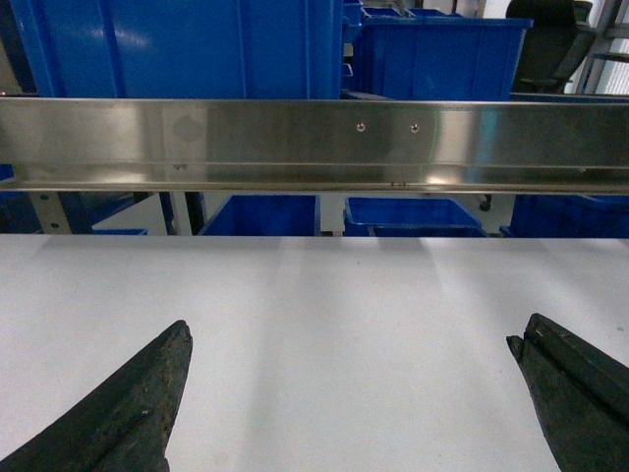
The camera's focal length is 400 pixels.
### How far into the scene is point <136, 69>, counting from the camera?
40.0 centimetres

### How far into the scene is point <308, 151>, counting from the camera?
41.8 centimetres

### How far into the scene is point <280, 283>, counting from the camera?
44.3 centimetres

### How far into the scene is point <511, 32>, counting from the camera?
82.8 centimetres

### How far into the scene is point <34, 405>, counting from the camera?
30.8 centimetres

